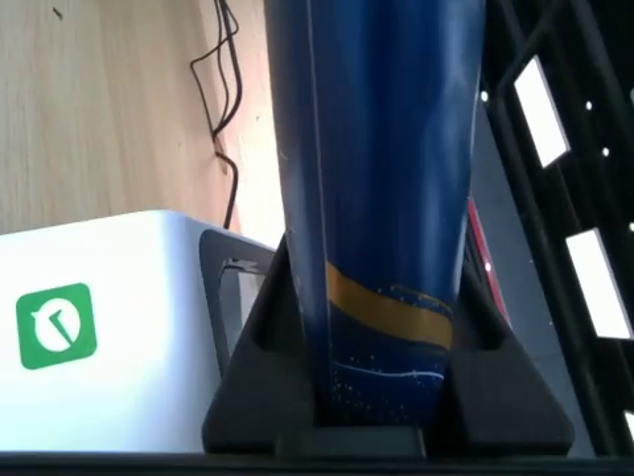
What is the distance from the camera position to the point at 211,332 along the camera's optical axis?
0.402 feet

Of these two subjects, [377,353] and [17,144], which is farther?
[17,144]

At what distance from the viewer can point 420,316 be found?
2.39 inches

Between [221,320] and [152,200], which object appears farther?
[152,200]

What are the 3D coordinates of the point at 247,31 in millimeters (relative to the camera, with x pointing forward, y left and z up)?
(542, 85, 255)

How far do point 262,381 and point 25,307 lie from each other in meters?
0.076

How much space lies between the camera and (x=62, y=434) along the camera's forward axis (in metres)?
0.107

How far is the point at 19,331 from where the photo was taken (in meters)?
0.111

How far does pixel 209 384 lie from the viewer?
11.6cm

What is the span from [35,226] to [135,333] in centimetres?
7.4

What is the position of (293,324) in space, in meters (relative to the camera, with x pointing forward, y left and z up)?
(0.084, 0.004, -0.017)

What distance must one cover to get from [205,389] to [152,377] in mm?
14

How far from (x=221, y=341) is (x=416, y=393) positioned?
0.073m

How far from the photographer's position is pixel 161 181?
29.1 cm

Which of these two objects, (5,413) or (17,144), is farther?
(17,144)

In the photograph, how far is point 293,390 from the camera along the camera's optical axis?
2.80 inches

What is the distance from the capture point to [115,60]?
26.0 cm

